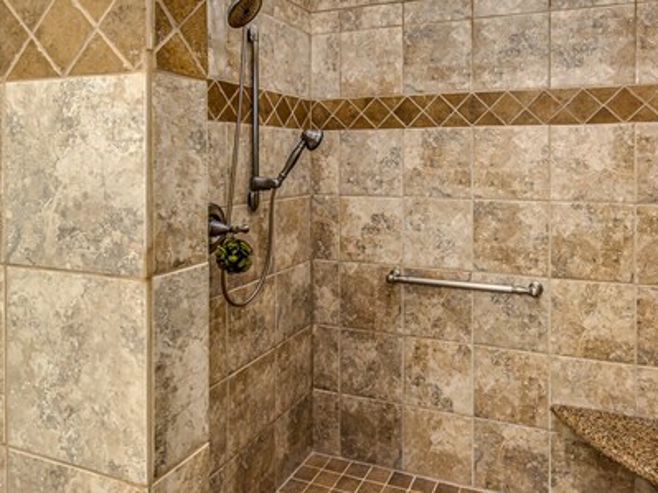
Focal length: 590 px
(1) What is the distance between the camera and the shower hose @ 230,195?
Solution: 158 cm
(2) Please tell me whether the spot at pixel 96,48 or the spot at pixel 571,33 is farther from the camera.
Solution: the spot at pixel 571,33
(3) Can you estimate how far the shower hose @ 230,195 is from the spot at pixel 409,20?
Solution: 82 cm
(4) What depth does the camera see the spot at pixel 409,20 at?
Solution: 193 cm
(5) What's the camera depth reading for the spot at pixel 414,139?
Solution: 191 cm
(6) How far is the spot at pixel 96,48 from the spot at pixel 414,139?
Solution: 126 cm
